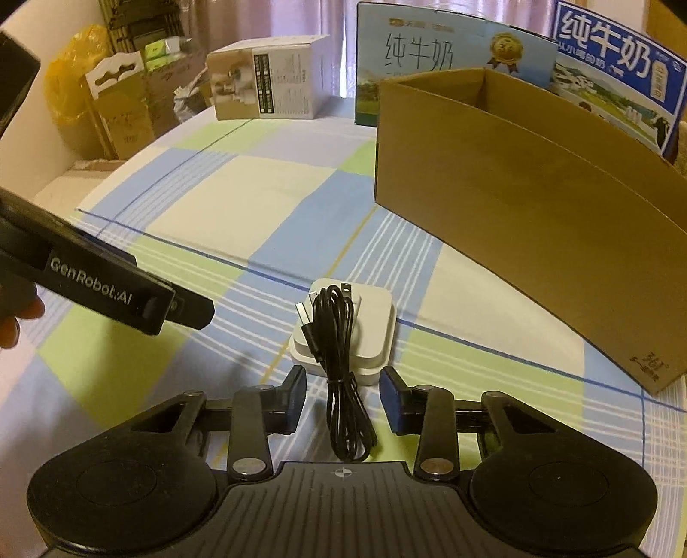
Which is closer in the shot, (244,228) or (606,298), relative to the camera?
(606,298)

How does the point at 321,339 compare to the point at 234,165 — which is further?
the point at 234,165

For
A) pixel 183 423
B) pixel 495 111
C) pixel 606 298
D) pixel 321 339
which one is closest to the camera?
pixel 183 423

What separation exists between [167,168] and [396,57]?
1.148ft

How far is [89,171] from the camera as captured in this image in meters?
1.03

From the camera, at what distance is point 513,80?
0.28 metres

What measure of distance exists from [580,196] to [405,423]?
175 mm

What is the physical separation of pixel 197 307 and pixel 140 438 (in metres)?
0.10

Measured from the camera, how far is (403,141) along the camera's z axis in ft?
0.77

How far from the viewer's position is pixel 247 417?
0.08m

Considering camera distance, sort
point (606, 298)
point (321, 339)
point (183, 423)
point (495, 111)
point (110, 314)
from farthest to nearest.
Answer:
point (495, 111) > point (606, 298) > point (321, 339) > point (110, 314) > point (183, 423)

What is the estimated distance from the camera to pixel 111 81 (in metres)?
0.85

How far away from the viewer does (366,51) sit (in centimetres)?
34.1

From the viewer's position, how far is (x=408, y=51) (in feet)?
1.07

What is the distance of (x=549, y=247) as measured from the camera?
19.4 centimetres

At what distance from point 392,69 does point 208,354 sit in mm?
412

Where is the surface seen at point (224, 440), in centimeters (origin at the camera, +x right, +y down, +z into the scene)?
(-6.7, 8.0, 15.9)

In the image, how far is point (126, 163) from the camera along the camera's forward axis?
1.320 feet

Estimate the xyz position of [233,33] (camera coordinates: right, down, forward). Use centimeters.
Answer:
(-54.7, -131.5, 112.1)

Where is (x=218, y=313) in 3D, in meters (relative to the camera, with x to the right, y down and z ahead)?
(-0.094, 0.012, 0.229)

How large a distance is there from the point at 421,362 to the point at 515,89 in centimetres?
34.4

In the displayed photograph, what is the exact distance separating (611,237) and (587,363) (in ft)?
0.34
